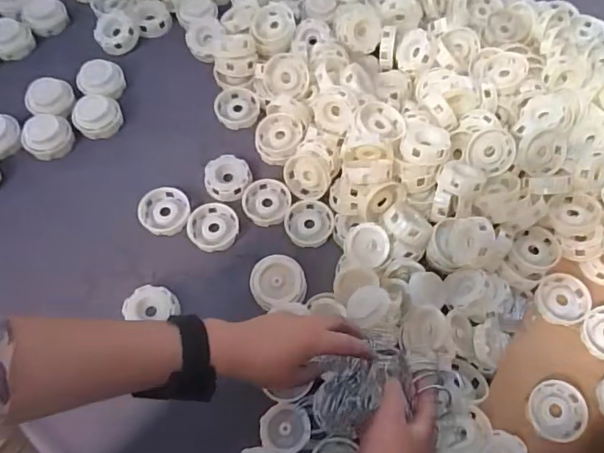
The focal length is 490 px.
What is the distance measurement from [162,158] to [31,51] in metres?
0.262

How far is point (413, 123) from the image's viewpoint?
1.960 feet

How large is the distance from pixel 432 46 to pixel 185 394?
0.521m

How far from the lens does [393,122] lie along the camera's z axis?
0.609 metres

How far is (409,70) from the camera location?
67.2cm

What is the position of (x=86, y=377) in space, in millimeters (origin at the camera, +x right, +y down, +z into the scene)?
(-152, 108, 359)

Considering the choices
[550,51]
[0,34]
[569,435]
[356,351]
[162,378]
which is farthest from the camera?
[0,34]

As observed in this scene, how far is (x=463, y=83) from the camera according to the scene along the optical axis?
0.604m

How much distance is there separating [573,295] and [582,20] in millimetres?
440

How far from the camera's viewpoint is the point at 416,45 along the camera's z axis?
0.661m

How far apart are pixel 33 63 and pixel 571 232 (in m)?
0.752

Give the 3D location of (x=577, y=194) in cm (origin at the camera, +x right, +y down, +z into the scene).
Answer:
(33.5, -3.9, 56.5)

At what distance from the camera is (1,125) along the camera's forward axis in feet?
2.227

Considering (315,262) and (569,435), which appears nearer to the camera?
(569,435)

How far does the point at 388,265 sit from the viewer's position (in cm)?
55.9

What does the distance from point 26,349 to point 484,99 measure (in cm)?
56.1

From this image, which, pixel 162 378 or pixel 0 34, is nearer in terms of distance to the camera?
pixel 162 378

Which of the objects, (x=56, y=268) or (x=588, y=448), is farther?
(x=56, y=268)

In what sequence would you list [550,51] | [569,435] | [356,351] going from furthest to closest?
[550,51] → [569,435] → [356,351]

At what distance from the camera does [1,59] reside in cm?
74.2

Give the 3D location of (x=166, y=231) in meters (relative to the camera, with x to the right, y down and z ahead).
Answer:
(-0.164, 0.007, 0.622)

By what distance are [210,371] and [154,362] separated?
0.042m

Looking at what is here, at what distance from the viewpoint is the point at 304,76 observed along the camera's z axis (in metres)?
0.671
